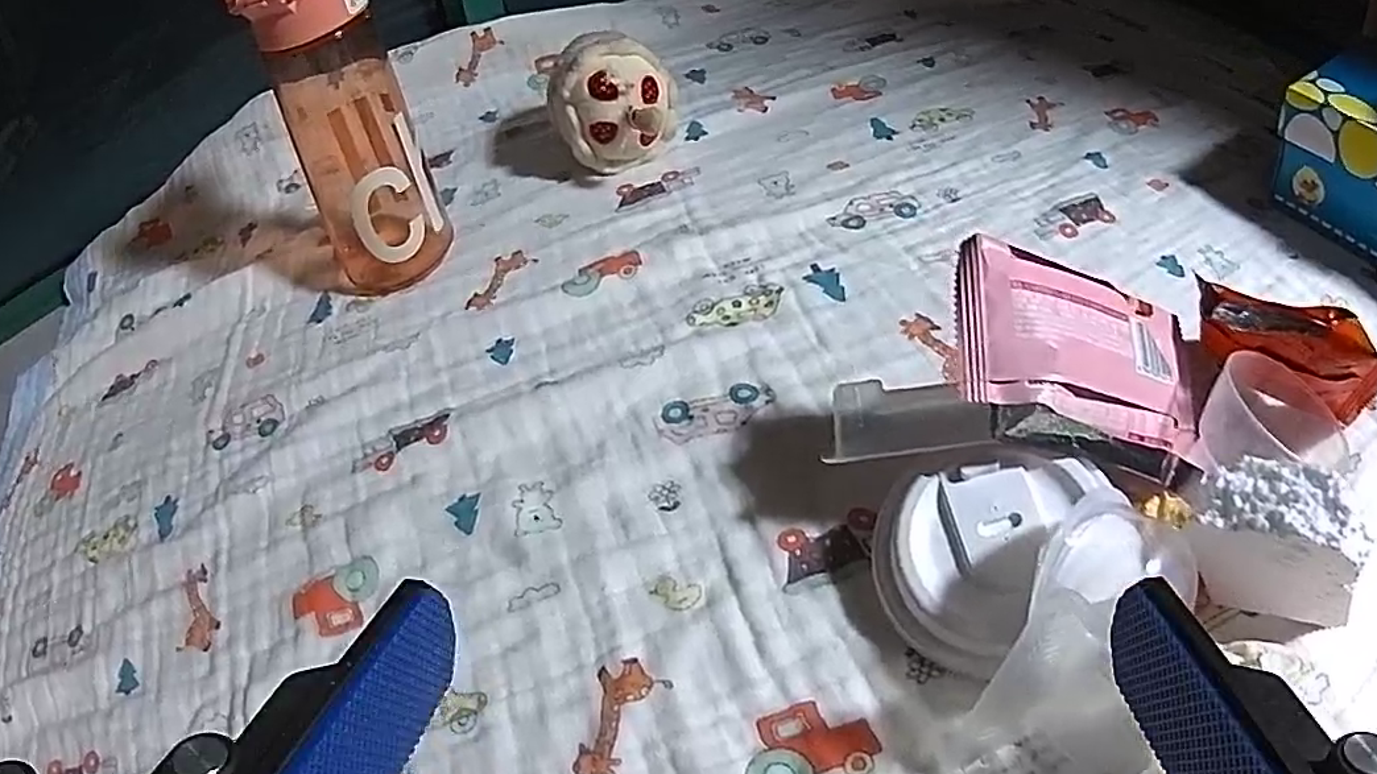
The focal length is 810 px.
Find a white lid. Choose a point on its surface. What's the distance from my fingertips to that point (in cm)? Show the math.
Where the fingertips would meet: pixel (773, 570), depth ≈ 13.1 cm
White lid: pixel (963, 535), depth ≈ 27.0 cm
Forward = object depth − fingertip depth = 27.0 − 13.1 = 13.9 cm
Right of the fingertips ≈ 6.5 cm
Down from the fingertips ≈ 2.6 cm
Straight-line distance = √(forward² + right² + down²) = √(13.9² + 6.5² + 2.6²) = 15.6 cm
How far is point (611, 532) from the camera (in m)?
0.32
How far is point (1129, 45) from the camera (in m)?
0.62
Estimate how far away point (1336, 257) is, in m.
0.40
